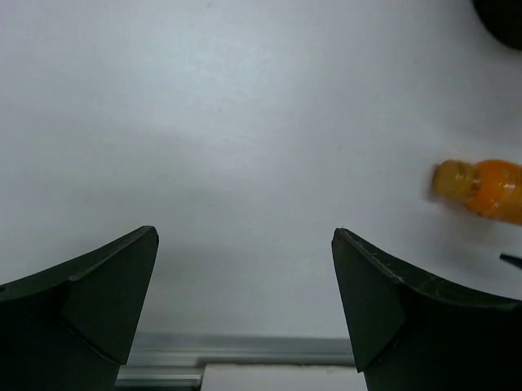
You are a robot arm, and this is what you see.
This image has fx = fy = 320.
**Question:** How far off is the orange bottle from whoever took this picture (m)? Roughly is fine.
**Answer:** 0.31

